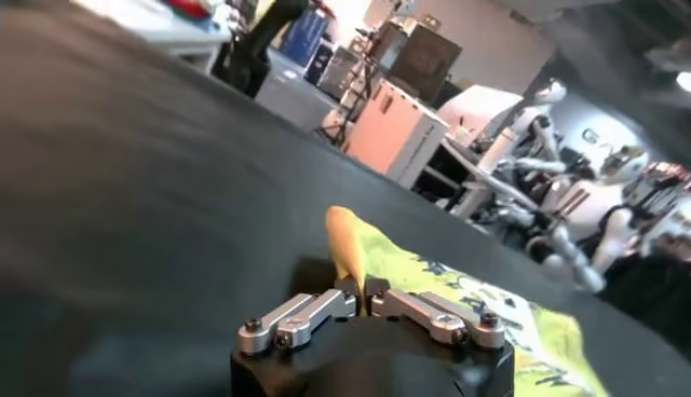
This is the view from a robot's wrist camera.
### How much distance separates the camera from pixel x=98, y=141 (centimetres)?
Pixel x=98, y=141 is at a depth of 25.3 cm.

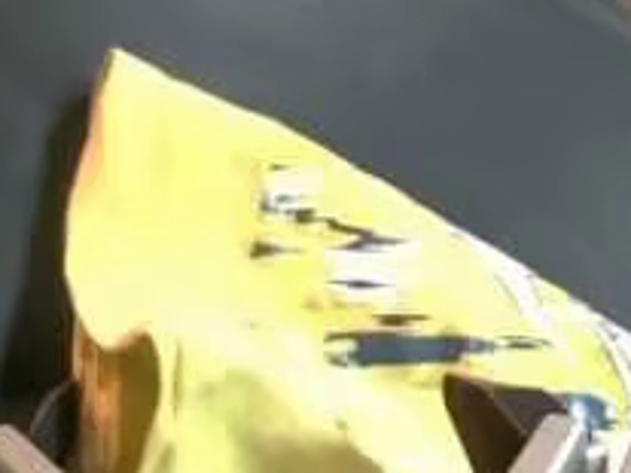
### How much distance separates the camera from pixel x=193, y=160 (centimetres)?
Pixel x=193, y=160 is at a depth of 28.1 cm.

